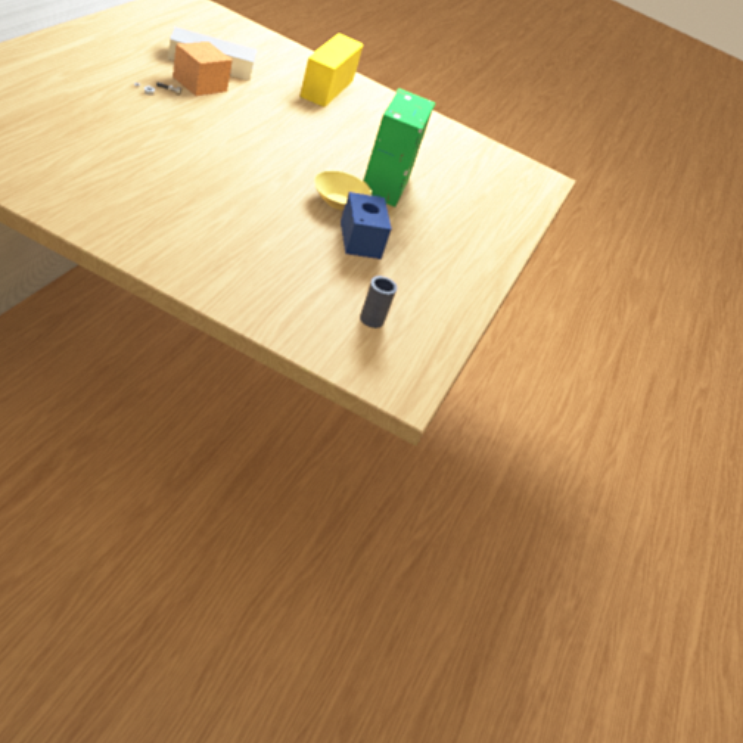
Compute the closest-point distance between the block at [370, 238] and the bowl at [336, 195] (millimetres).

7 millimetres

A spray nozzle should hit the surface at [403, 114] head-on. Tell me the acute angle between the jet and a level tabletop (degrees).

88 deg

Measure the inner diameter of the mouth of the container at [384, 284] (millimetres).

30 millimetres

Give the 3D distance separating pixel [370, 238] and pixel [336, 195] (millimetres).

166 millimetres

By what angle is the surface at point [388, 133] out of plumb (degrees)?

0 deg

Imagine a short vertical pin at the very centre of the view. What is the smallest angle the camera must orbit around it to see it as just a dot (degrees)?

48 deg

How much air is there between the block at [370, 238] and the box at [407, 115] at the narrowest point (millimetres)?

82 millimetres

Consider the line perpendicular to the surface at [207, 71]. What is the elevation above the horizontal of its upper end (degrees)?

1 deg

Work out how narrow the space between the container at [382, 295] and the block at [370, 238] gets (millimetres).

128 millimetres

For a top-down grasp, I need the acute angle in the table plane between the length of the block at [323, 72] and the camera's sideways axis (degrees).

70 deg

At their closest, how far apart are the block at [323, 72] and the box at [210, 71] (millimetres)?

143 millimetres

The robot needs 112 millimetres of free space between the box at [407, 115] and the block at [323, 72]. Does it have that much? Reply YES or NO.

YES

